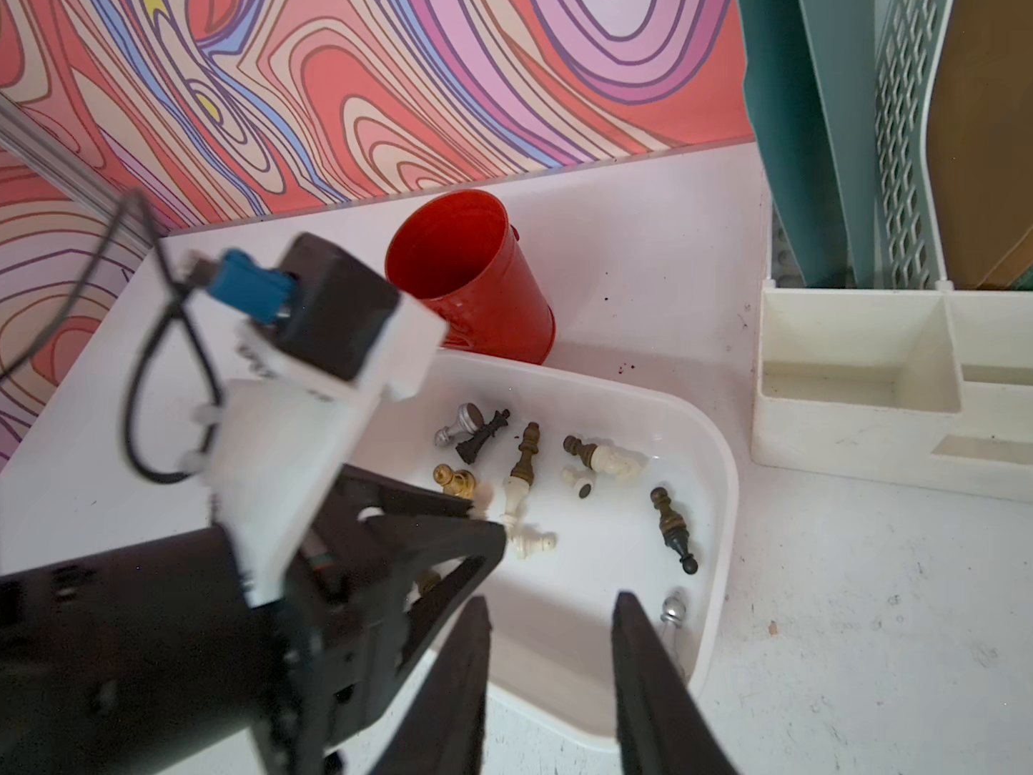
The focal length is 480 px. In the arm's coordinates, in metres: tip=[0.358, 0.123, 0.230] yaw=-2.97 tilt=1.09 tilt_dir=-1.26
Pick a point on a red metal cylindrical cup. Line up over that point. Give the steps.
Red metal cylindrical cup: at (455, 261)
Going straight down, the gripper lands at: (660, 676)
Gap right in the picture ≈ -0.129 m
Gap up in the picture ≈ 0.269 m
Picture right, in the arm's axes = (cos(yaw), sin(yaw)) = (cos(-2.97), sin(-2.97)) = (-0.985, -0.171)
Picture up, in the arm's axes = (-sin(yaw), cos(yaw)) = (0.171, -0.985)
Move = gap right × picture right + gap up × picture up = -0.129 × (-0.985, -0.171) + 0.269 × (0.171, -0.985) = (0.173, -0.243) m
New position = tip + move = (0.358, 0.123) + (0.173, -0.243) = (0.531, -0.120) m
Length of the move = √(0.173² + (-0.243)²) = 0.298 m
Lined up to begin with (within 0.02 m)? 0.298 ≥ 0.02, so no
